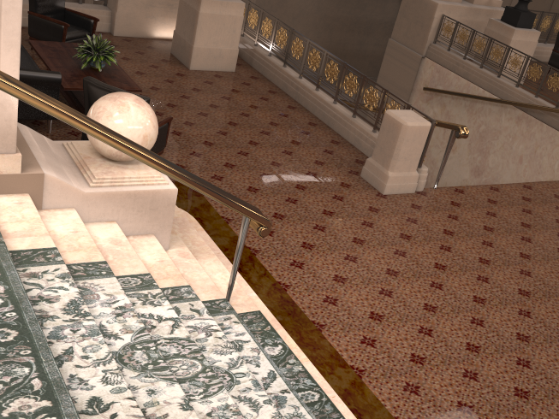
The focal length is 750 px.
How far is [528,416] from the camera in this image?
5.21m

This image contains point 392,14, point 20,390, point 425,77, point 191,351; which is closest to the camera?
point 20,390

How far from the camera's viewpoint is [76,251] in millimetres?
4553

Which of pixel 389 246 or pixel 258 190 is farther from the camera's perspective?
pixel 258 190

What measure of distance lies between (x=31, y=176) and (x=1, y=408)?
6.94 ft

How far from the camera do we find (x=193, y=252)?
5.91 m

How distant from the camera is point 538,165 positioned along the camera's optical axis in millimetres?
12049

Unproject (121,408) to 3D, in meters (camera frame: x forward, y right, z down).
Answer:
(3.28, -0.70, 0.88)

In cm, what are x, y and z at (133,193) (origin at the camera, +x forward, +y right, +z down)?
(519, -100, -11)

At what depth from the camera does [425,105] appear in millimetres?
14200

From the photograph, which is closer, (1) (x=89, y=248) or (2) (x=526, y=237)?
(1) (x=89, y=248)

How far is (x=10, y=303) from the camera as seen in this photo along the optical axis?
355 cm

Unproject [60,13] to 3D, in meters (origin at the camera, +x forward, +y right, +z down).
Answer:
(9.93, -2.84, -2.53)

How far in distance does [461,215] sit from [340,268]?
2.14 m

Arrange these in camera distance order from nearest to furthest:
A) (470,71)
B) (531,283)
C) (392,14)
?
(531,283) → (470,71) → (392,14)

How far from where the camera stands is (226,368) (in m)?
4.26

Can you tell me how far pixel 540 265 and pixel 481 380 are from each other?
7.61 feet

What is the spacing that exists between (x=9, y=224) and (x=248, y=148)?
14.0ft

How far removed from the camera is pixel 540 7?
706 inches

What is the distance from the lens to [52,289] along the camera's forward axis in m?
3.95

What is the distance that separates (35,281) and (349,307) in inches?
108

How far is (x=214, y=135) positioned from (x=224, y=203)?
387 centimetres

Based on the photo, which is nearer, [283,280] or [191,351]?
[191,351]
